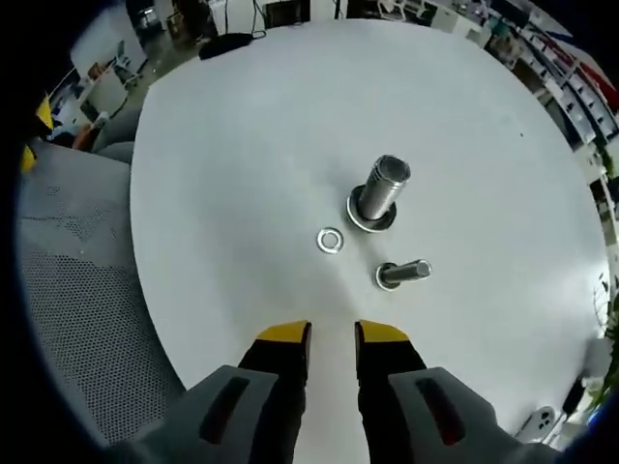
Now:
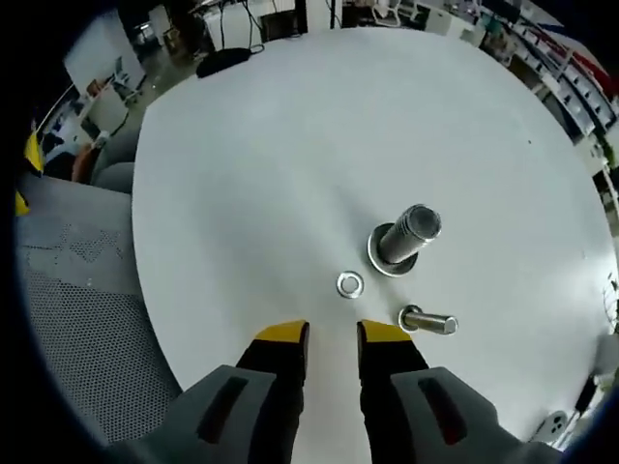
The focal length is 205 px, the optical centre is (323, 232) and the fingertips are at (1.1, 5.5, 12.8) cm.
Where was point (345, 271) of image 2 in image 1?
[325, 228]
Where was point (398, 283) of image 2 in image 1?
[378, 242]
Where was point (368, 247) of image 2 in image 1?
[347, 205]
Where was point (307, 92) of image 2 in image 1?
[304, 75]
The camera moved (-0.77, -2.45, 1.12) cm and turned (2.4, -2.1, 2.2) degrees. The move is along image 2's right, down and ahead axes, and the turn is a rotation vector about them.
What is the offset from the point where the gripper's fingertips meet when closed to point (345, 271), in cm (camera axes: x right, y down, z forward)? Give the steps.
In image 1: (325, 228)
Lens distortion: small
Corrected for the turn = (325, 228) rotated by (-2.4, 2.1, -2.2) degrees = (333, 236)
Shift in y = 236 - 271 = -35 px
Pixels from centre = 236 - 232 = 4 px
Depth = (focal length × move down - pixels from centre × move ahead) / shift = (205 × (-2.45) - 4 × 1.12) / (-35) = (-502.25 - 4.48) / (-35) = -506.73 / (-35) = 14.5 cm
Right of the camera = (x - centre x) × depth / focal length = (345 - 323) × 14.5 / 205 = 1.6 cm
Down from the camera = (y - centre y) × depth / focal length = (271 - 232) × 14.5 / 205 = 2.8 cm
From the fingertips = (right, down, depth) - fingertips = (1.6, 2.8, 14.5) - (1.1, 5.5, 12.8) = (0.5, -2.7, 1.7) cm
Between the fingers? no
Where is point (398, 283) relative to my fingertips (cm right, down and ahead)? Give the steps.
In image 1: (378, 242)
Lens distortion: too large to triangulate
Depth by eye ≈ 14.0 cm
Right of the camera ≈ 5.5 cm
Down from the camera ≈ 3.8 cm
From the fingertips = (right, down, depth) - fingertips = (5.5, 3.8, 14.0) - (1.1, 5.5, 12.8) = (4.4, -1.7, 1.2) cm
Between the fingers? maybe
